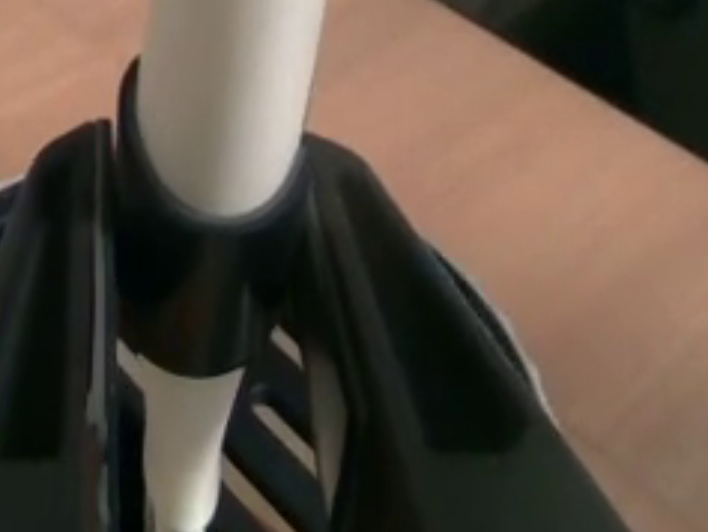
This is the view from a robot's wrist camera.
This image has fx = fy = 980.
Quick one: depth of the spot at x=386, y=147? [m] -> 0.515 m or so.
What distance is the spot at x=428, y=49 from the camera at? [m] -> I'd say 0.567 m.
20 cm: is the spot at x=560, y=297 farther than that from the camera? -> Yes
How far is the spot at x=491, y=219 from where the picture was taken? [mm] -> It's roughly 499 mm from the lens.
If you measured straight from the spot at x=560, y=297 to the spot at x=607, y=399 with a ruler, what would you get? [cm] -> Roughly 5.3 cm.
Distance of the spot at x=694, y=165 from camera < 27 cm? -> No
